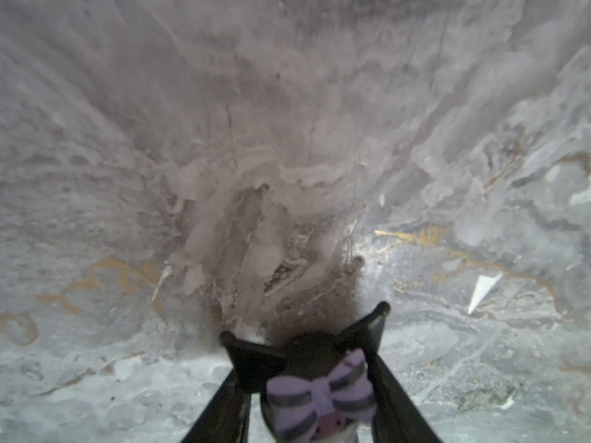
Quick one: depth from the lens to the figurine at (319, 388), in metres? 0.070 m
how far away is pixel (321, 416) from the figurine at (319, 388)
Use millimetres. 7 mm
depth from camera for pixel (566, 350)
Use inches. 4.7 in
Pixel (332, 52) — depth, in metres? 0.061 m
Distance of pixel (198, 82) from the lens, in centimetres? 6.2 cm
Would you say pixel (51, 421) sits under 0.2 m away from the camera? yes
